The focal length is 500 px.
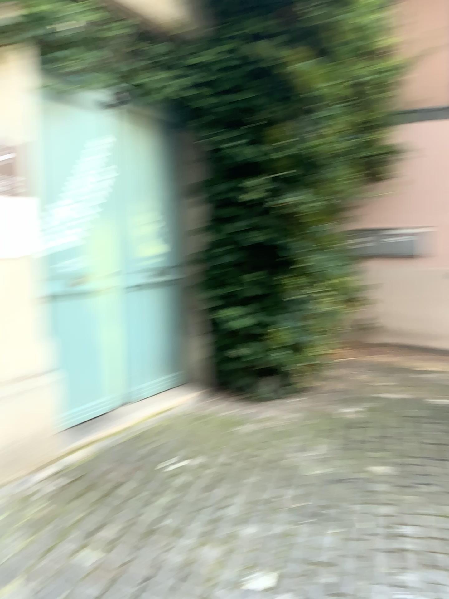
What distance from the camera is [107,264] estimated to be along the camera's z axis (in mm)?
3344

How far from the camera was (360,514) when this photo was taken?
7.41 ft

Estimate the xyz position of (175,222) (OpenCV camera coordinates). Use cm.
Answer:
(-34, -50, 351)

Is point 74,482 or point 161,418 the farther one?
point 161,418

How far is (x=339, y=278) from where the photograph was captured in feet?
11.7

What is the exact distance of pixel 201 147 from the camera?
3584 millimetres

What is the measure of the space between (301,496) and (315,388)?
1736mm

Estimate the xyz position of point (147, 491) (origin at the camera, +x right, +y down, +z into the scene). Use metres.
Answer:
(-0.37, 0.97, 2.43)

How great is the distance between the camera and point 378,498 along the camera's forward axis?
240 centimetres

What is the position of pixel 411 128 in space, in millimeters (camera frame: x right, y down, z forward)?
(1334, -1164, 3521)

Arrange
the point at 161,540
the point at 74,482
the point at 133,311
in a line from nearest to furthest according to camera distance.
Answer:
1. the point at 161,540
2. the point at 74,482
3. the point at 133,311

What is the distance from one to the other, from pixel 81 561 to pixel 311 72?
10.3 feet

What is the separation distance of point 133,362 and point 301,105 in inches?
84.7

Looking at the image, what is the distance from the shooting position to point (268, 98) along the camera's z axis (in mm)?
3506

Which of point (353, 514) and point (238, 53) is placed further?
point (238, 53)

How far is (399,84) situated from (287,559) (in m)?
3.37

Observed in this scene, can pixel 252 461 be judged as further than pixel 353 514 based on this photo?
Yes

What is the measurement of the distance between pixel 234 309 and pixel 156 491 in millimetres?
1639

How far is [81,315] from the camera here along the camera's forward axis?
10.8 feet

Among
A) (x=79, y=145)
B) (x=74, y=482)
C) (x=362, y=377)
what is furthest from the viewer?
(x=362, y=377)

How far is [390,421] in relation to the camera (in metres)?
3.42

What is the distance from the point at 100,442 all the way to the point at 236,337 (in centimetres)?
137

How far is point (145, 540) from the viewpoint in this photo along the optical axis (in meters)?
2.01
